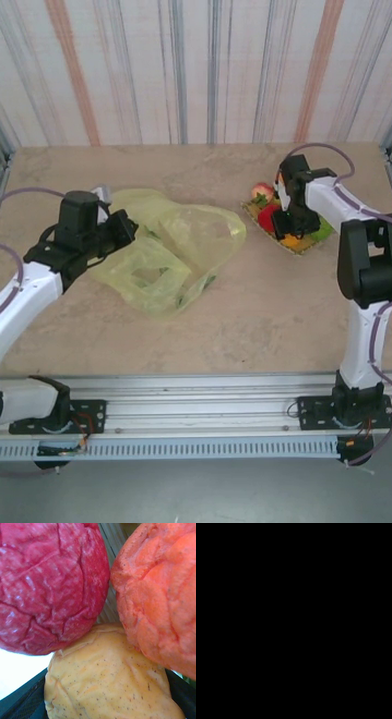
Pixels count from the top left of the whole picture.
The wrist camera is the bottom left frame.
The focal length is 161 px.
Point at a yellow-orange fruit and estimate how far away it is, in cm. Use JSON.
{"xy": [107, 678], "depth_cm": 6.2}
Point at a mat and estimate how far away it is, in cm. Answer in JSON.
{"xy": [109, 604], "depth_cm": 10.7}
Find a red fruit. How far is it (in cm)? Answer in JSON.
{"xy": [37, 584], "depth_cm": 4.4}
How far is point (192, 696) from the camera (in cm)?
6.3
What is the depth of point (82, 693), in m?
0.062
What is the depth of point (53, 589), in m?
0.047
